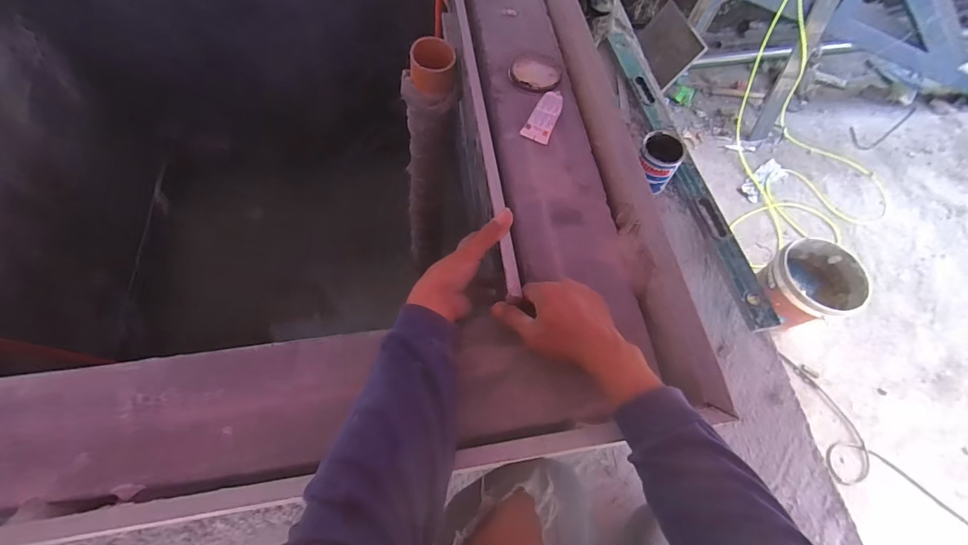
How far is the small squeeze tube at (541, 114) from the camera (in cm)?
65.5
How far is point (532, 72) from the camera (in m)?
0.699
